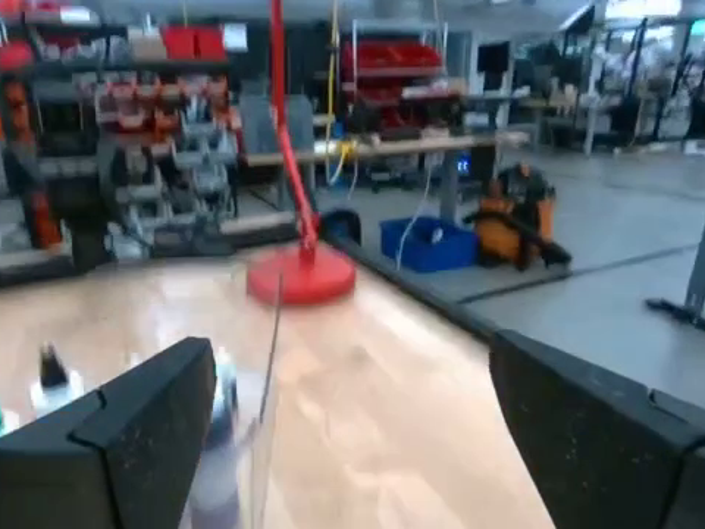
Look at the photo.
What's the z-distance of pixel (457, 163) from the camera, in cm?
278.5 cm
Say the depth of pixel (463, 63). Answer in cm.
388.2 cm
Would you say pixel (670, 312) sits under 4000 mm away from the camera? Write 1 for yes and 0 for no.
1
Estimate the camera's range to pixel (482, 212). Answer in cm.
251.6 cm
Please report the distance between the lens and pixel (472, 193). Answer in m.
3.363 m
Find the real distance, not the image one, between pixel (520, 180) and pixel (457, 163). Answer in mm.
488 mm
